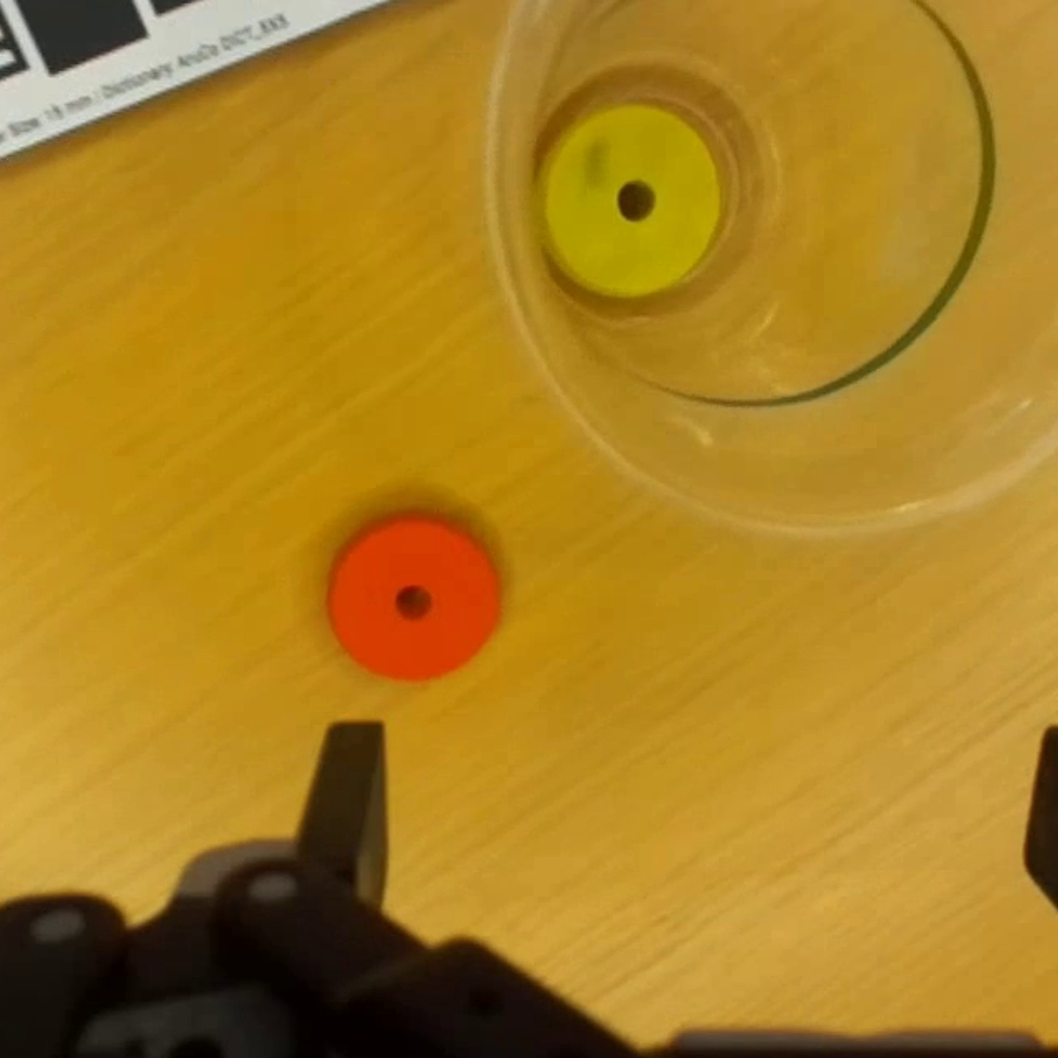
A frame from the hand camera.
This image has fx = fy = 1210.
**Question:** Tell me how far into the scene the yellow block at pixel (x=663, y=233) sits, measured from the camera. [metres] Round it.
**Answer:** 0.24 metres.

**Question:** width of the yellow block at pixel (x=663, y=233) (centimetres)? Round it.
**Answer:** 4 centimetres.

